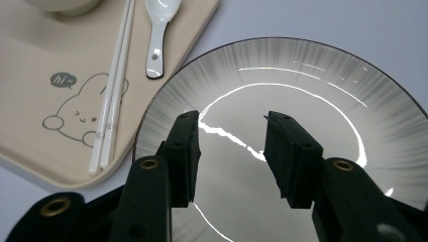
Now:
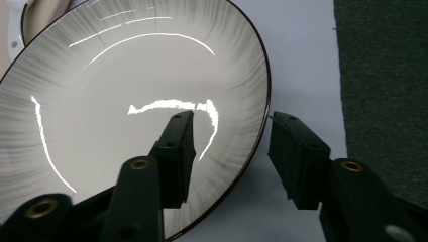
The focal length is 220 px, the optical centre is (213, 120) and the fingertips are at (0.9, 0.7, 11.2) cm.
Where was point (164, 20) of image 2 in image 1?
[307, 77]
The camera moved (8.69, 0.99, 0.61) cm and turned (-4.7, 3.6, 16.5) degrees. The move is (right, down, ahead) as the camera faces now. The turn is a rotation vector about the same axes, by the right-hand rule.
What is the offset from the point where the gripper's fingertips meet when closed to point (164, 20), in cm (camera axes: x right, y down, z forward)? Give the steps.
In image 1: (307, 77)
Lens distortion: small
Corrected for the turn = (307, 77) rotated by (4.7, -3.6, -16.5) degrees = (275, 36)
Disparity in x = 275 - 164 = 111 px
Pixels from centre = 275 - 213 = 62 px
Depth = (focal length × move right - pixels from centre × move ahead) / disparity = (220 × 8.69 - 62 × 0.61) / 111 = (1911.8 - 37.82) / 111 = 1873.98 / 111 = 16.9 cm
Right of the camera = (x - centre x) × depth / focal length = (164 - 213) × 16.9 / 220 = -3.8 cm
Down from the camera = (y - centre y) × depth / focal length = (20 - 120) × 16.9 / 220 = -7.7 cm
Offset = (right, down, depth) - fingertips = (-3.8, -7.7, 16.9) - (0.9, 0.7, 11.2) = (-4.7, -8.4, 5.7) cm
Between the fingers? no
